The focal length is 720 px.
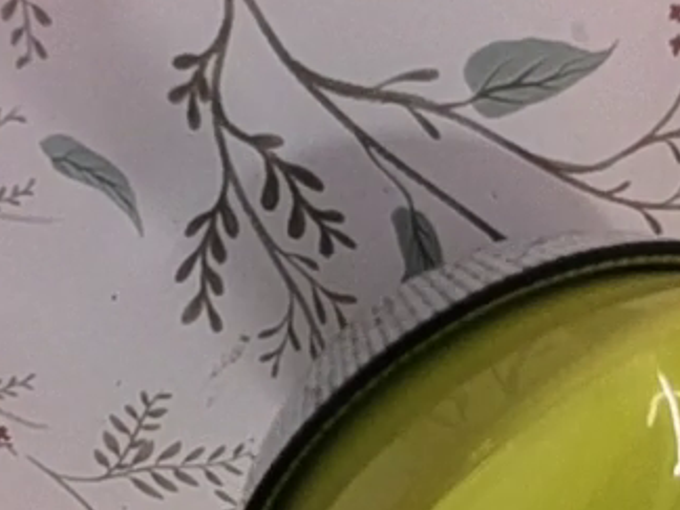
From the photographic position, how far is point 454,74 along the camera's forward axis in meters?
0.130

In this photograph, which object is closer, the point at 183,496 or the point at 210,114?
the point at 210,114

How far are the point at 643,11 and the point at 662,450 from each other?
0.087 metres

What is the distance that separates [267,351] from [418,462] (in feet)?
0.268

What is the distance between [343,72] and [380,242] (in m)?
0.034

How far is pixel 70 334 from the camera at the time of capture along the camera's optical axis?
5.25 inches

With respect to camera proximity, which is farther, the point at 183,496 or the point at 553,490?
the point at 183,496

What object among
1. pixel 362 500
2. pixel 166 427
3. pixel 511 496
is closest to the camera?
pixel 362 500

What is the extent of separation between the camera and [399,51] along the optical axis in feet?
0.416

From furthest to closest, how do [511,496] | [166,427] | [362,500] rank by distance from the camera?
[166,427], [511,496], [362,500]

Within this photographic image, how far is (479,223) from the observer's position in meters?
0.140

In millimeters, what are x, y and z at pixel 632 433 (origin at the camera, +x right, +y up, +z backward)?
(54, -32, -121)

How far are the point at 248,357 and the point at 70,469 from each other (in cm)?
4.7

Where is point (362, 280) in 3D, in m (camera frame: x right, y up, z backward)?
(0.004, -0.005, -0.140)

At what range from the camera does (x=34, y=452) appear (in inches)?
5.51

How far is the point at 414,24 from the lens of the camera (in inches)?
4.95

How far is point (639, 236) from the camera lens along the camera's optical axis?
0.486 ft

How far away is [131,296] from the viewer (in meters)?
0.133

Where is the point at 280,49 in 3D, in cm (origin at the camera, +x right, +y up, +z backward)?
(-1.1, 3.6, -12.3)

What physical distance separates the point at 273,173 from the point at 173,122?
0.021 metres

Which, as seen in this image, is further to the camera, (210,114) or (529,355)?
(210,114)

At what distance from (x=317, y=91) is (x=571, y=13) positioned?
52 mm

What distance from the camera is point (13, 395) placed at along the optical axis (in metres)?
0.135
